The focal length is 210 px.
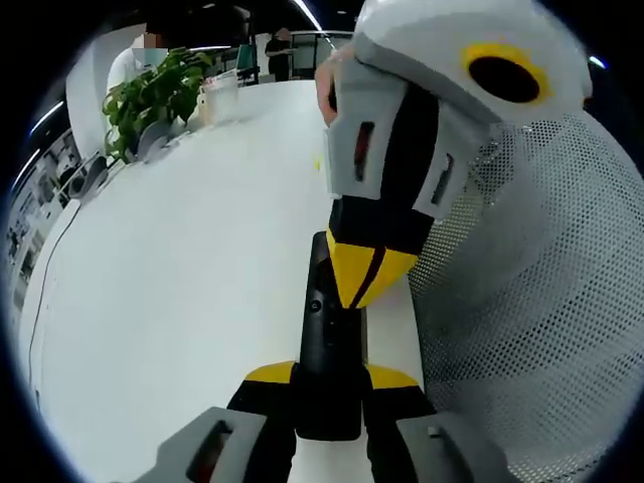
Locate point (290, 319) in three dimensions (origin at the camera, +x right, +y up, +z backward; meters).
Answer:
(-0.030, -0.042, -0.145)

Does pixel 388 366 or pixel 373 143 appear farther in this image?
pixel 388 366

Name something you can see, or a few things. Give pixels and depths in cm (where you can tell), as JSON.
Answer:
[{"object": "white tabletop", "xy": [191, 302], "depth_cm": 14.6}, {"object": "potted plant", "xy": [151, 96]}, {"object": "remote control", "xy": [326, 352], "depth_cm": 12.0}]

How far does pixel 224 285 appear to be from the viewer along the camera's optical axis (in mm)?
158

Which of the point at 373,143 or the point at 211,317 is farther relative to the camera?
the point at 211,317

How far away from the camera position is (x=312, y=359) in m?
0.12

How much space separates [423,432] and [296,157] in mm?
320

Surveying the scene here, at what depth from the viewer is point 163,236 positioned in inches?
7.28

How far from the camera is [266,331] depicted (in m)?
0.14

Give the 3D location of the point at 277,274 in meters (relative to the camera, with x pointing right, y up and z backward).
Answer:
(-0.045, -0.011, -0.166)

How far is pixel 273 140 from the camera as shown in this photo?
0.32 meters

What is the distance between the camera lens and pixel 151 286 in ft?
0.49

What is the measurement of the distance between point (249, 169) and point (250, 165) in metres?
0.01

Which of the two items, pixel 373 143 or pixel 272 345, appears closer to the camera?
pixel 373 143

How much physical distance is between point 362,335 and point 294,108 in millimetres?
589

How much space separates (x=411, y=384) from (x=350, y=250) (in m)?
0.07

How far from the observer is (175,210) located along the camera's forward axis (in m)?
0.21

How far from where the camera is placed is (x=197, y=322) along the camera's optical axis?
13.7 cm
